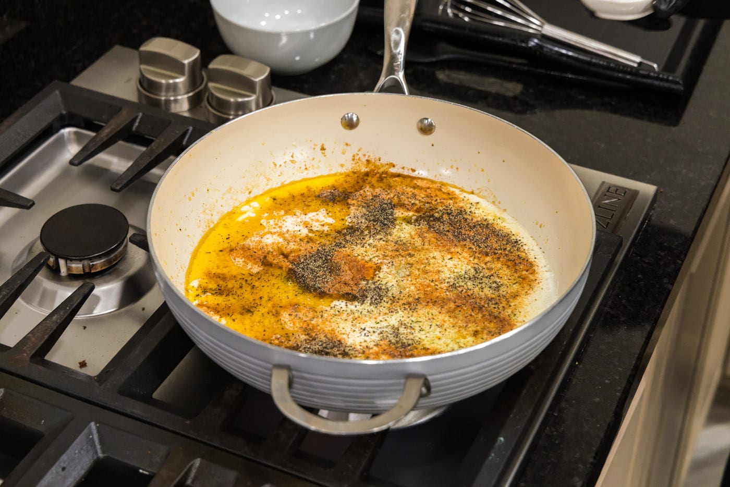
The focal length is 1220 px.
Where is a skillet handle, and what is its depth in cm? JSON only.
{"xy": [343, 426], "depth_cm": 69.2}
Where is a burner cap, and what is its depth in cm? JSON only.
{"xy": [85, 238], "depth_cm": 89.9}
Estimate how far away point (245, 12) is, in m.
1.168
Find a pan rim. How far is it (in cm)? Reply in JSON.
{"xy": [372, 362], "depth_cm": 70.3}
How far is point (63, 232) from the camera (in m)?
0.900
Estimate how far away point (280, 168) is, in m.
0.978
